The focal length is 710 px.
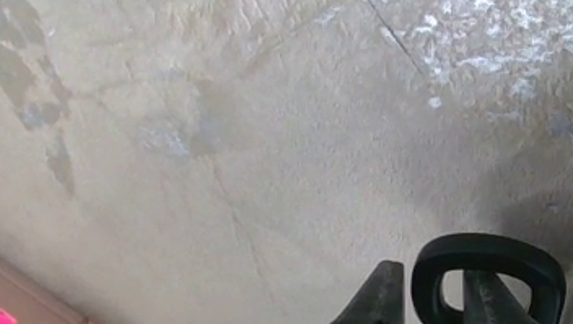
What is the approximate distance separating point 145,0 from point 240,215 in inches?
2.66

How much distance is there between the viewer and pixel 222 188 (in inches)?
8.48

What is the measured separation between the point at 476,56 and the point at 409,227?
0.180 ft

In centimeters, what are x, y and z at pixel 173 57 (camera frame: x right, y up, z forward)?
(-2.7, 2.6, 19.2)

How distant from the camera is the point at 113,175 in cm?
25.7

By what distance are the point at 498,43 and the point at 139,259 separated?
200 millimetres

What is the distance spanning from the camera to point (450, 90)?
13.6 centimetres

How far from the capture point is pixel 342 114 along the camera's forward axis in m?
0.161

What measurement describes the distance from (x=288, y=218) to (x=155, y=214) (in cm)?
6.8

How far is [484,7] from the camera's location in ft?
0.394

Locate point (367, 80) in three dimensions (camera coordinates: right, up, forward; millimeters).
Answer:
(17, 17, 150)

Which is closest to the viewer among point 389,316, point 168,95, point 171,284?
point 389,316

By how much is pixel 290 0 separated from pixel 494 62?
4.7cm

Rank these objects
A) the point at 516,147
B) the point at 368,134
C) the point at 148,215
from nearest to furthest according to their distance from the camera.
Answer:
1. the point at 516,147
2. the point at 368,134
3. the point at 148,215

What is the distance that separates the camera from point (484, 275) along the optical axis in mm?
125

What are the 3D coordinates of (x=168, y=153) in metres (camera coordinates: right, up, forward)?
(-0.034, 0.002, 0.224)

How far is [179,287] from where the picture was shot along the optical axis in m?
0.281

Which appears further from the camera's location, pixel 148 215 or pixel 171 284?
pixel 171 284

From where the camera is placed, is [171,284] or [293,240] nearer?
[293,240]

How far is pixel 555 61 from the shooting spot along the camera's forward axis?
0.116 metres

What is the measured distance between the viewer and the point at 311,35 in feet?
0.503

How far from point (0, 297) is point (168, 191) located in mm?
196

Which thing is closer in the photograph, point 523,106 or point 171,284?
point 523,106
